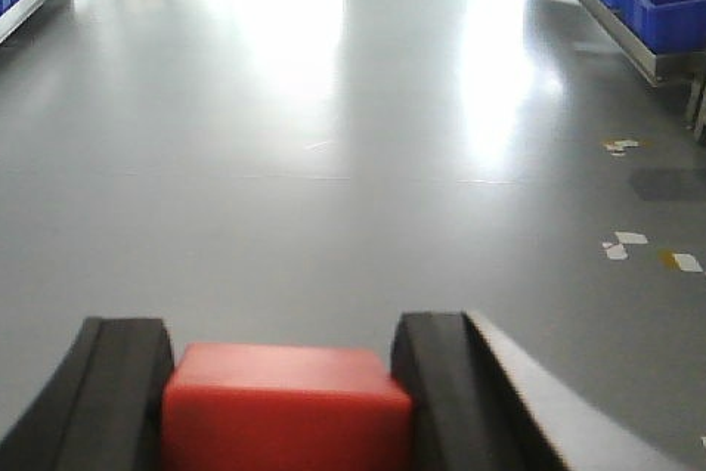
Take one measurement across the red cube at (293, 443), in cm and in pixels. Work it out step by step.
True size ≈ 3.2 cm
Edges: (163, 443), (409, 443)
Apparent size = 409 - 163 = 246 px
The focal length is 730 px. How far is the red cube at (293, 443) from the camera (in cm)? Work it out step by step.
Distance from the camera = focal length × true size / apparent size = 730 × 3.2 / 246 = 9.5 cm
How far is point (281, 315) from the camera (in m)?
1.639
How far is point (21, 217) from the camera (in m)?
2.036
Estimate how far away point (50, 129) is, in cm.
252.7
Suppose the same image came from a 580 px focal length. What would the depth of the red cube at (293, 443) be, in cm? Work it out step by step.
Distance from the camera = focal length × true size / apparent size = 580 × 3.2 / 246 = 7.5 cm
